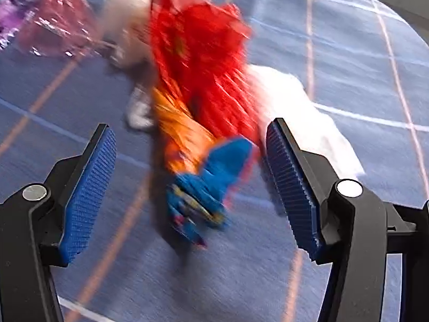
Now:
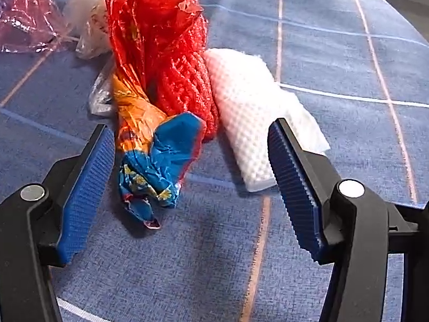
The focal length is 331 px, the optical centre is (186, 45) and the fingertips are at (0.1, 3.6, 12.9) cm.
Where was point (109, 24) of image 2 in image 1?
[151, 36]
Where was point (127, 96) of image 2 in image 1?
[172, 113]
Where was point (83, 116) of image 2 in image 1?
[119, 128]
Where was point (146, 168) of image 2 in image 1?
[199, 191]
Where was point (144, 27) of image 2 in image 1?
[191, 42]
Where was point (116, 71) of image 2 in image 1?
[158, 85]
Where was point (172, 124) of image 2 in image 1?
[226, 148]
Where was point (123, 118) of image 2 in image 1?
[169, 136]
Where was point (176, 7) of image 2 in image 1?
[227, 26]
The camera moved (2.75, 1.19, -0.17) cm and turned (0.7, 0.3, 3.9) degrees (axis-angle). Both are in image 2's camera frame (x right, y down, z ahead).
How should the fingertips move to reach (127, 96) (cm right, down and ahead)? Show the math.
In image 1: (172, 113)
Lens distortion: small
With the camera's turn undone = (172, 113) rotated by (-0.7, -0.3, -3.9) degrees = (175, 118)
Disparity in x = 175 - 127 = 48 px
Pixels from centre = 175 - 186 = -11 px
Depth = (focal length * move right - pixels from centre * move ahead) / disparity = (331 * 2.75 - (-11) * (-0.17)) / 48 = (910.25 - 1.87) / 48 = 908.38 / 48 = 18.9 cm
Right of the camera ≈ -3.5 cm
Down from the camera ≈ 3.0 cm
From the fingertips = (right, down, depth) - fingertips = (-3.5, 3.0, 18.9) - (0.1, 3.6, 12.9) = (-3.6, -0.6, 6.0) cm
Between the fingers? no
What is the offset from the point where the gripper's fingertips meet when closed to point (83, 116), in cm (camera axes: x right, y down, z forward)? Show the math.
In image 1: (119, 128)
Lens distortion: too large to triangulate
Depth by eye ≈ 20.1 cm
Right of the camera ≈ -6.6 cm
Down from the camera ≈ 4.6 cm
From the fingertips = (right, down, depth) - fingertips = (-6.6, 4.6, 20.1) - (0.1, 3.6, 12.9) = (-6.7, 1.0, 7.2) cm
Between the fingers? no
